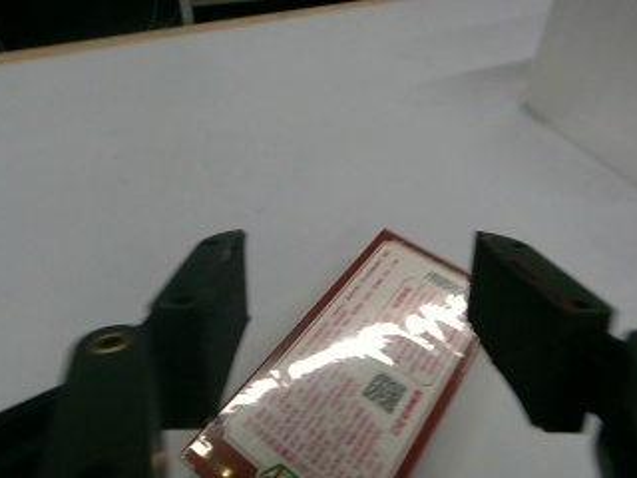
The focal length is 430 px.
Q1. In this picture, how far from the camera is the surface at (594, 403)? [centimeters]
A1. around 7.2 centimeters

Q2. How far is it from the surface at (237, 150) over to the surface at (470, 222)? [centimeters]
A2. around 14.5 centimeters

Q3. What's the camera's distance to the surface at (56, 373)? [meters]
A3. around 0.169 meters

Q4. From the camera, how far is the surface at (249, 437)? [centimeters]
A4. around 13.5 centimeters

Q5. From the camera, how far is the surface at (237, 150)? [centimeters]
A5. around 27.0 centimeters

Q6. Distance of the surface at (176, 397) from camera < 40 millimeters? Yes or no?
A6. no

